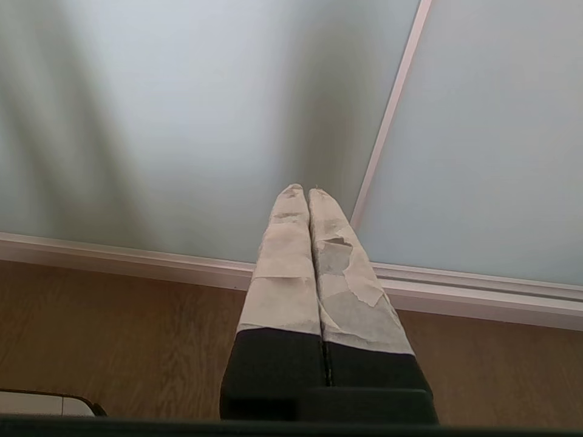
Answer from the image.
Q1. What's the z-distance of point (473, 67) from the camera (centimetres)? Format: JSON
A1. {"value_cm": 50}

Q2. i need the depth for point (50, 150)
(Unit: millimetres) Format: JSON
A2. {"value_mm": 628}

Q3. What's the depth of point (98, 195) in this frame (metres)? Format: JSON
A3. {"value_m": 0.70}

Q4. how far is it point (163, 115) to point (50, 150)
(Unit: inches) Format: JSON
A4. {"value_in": 9}

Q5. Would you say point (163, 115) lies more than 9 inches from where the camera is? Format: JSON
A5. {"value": true}

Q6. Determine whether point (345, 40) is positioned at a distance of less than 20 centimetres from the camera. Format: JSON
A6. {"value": false}

